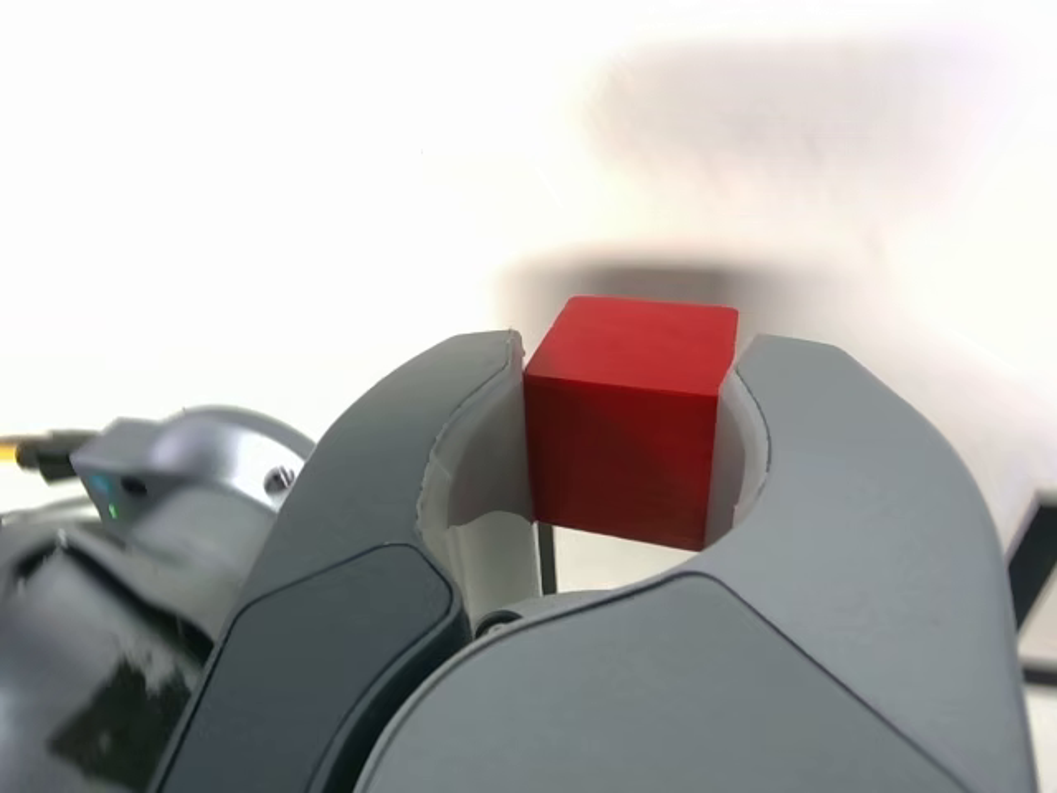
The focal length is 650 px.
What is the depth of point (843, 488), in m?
0.075
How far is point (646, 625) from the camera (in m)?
0.062
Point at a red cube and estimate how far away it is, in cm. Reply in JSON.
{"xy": [625, 375], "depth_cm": 11.9}
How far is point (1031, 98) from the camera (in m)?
0.159
